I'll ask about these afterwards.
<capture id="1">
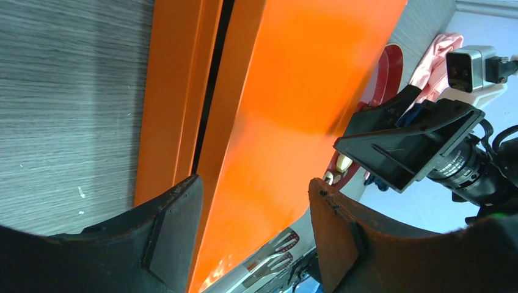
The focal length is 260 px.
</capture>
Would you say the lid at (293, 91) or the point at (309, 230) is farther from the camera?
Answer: point at (309, 230)
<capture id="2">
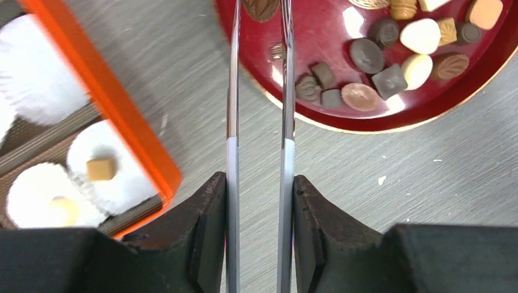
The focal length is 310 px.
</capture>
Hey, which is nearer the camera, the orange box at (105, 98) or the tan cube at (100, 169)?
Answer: orange box
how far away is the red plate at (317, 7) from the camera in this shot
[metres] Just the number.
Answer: 0.281
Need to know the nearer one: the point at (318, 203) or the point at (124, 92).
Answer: point at (318, 203)
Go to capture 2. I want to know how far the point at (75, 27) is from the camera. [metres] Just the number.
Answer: 0.267
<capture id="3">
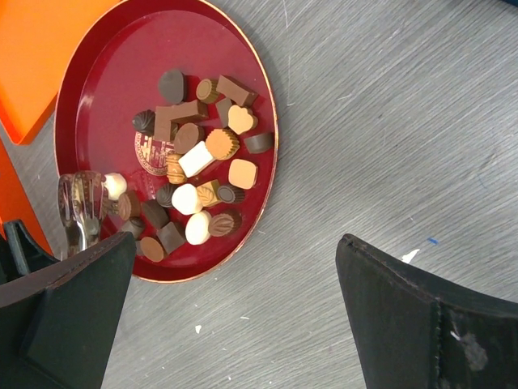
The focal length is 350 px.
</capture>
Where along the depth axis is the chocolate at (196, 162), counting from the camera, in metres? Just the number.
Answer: 0.347
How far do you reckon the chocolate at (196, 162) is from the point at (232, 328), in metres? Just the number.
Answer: 0.181
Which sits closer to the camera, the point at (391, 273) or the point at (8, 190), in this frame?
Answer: point at (391, 273)
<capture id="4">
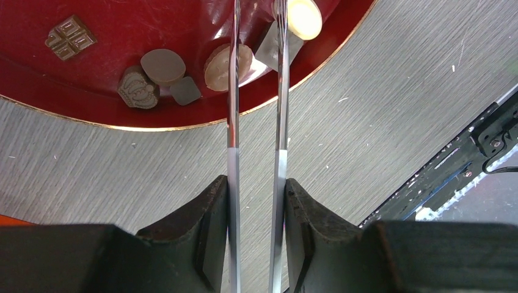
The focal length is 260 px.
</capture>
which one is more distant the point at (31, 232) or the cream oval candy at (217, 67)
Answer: cream oval candy at (217, 67)
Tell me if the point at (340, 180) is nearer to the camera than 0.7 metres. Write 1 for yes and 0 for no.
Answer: 1
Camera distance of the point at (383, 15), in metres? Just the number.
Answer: 0.209
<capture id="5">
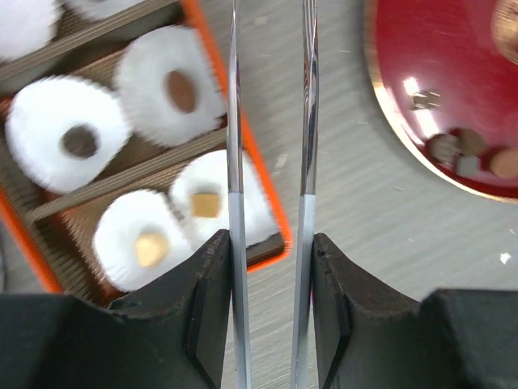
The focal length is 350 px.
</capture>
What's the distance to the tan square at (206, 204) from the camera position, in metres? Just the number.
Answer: 0.311
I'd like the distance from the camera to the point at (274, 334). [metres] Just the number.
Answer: 0.357
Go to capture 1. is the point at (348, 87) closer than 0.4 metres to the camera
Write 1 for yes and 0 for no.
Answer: 1
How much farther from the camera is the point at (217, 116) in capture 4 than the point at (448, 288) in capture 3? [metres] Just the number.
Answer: 0.096
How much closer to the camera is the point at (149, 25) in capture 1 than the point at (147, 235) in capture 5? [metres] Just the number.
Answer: 0.160
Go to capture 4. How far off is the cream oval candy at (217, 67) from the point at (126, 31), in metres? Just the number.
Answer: 0.058
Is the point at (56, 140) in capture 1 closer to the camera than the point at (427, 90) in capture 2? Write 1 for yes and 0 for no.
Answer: 1
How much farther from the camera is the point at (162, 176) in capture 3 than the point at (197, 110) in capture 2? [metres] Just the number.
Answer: 0.080
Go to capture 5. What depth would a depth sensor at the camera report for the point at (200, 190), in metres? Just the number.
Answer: 0.316
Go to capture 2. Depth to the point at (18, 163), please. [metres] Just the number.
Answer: 0.285
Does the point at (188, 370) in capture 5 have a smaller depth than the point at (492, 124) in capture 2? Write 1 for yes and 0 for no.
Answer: 1
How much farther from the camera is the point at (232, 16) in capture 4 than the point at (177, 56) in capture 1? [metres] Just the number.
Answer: 0.027
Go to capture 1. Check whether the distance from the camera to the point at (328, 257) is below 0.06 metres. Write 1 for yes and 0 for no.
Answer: 0
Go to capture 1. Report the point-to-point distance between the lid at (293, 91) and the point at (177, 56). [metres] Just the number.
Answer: 0.077
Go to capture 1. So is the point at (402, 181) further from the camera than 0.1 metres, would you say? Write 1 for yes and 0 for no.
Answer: 1
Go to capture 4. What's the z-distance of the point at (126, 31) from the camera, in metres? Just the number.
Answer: 0.161
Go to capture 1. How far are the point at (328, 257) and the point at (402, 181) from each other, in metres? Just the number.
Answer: 0.196
